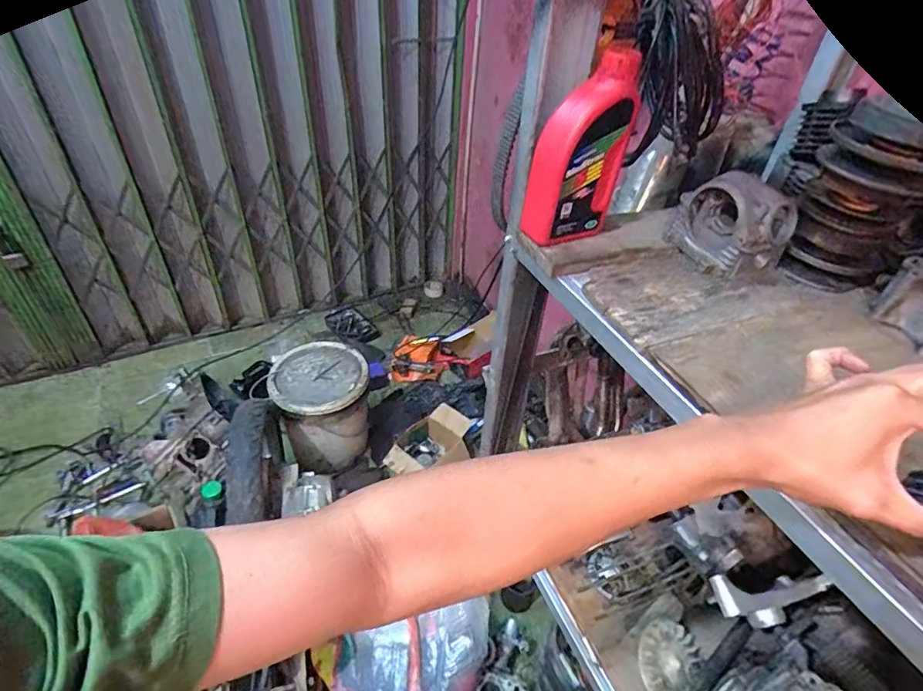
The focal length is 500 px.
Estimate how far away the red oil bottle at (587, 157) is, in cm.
61.2
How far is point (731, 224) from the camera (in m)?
0.617
